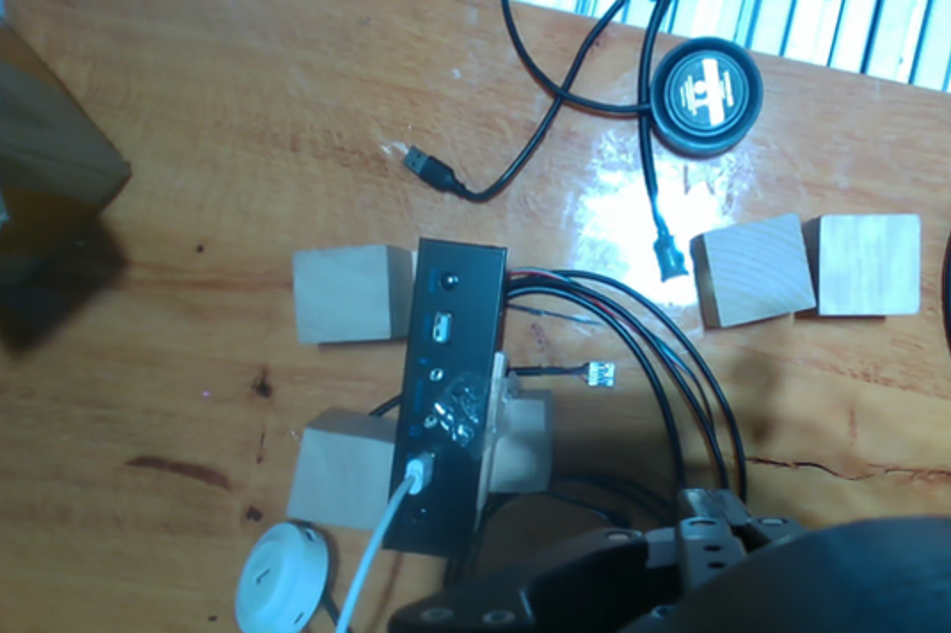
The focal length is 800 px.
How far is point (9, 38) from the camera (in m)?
0.439
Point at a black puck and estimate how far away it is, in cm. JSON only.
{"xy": [708, 89], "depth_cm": 42.9}
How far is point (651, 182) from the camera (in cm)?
44.8
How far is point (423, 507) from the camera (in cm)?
37.5
